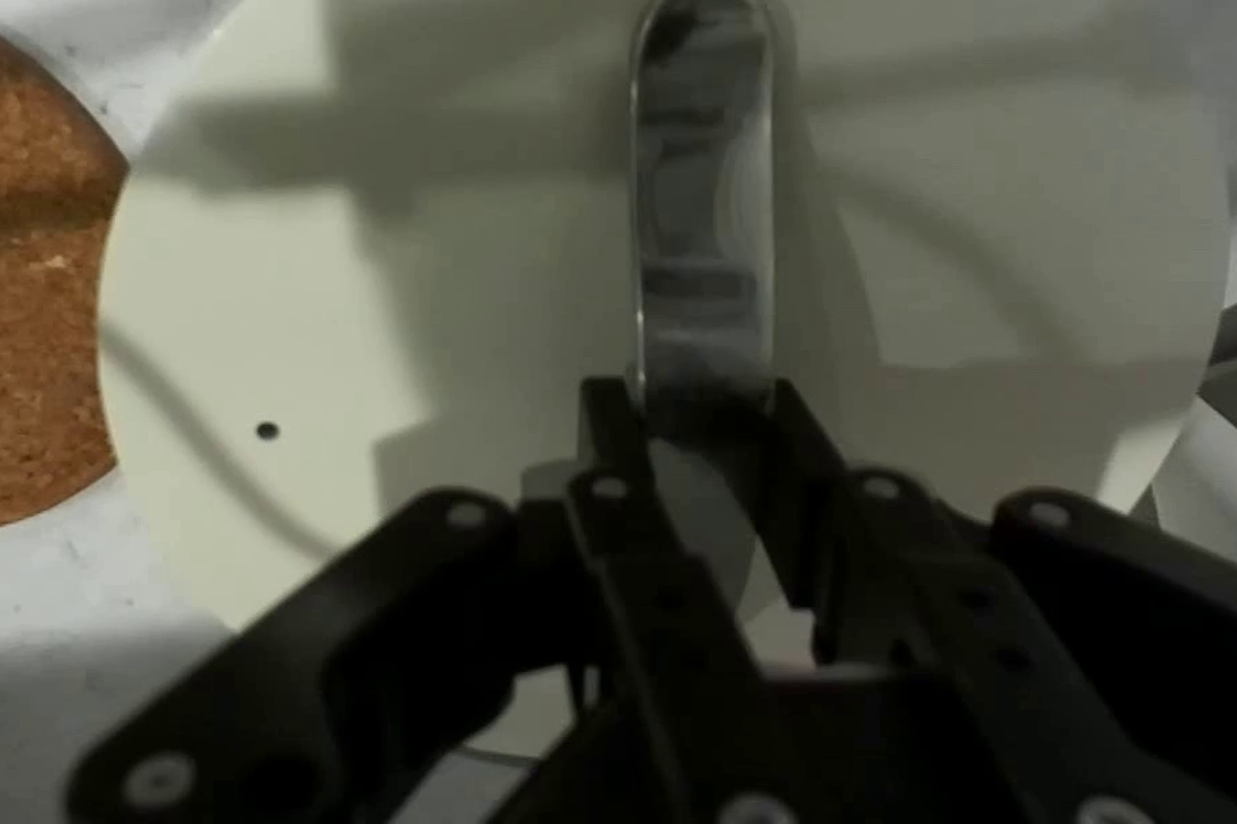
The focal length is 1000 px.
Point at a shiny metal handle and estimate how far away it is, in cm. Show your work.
Pixel: (704, 41)
Edges: (632, 198), (771, 198)
Size in pixels = 771 - 632 = 139 px
Physical size: about 2.1 cm
Depth = focal length * physical size / size in pixels = 1000 * 2.1 / 139 = 15.1 cm
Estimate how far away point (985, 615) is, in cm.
9.5
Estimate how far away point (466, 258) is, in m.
0.165
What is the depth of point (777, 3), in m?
0.150
